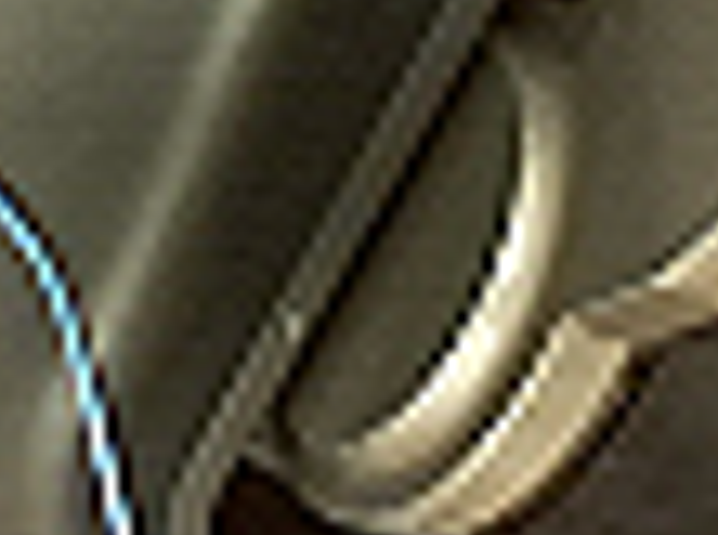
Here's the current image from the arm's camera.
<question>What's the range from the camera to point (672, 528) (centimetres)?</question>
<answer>25.7</answer>
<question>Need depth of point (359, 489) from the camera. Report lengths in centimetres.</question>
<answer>25.6</answer>
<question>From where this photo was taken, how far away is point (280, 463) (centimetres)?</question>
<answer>28.7</answer>
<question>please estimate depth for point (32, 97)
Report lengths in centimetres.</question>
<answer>27.0</answer>
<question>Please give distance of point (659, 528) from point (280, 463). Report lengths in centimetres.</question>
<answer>8.5</answer>
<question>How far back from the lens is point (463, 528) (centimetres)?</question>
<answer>24.7</answer>
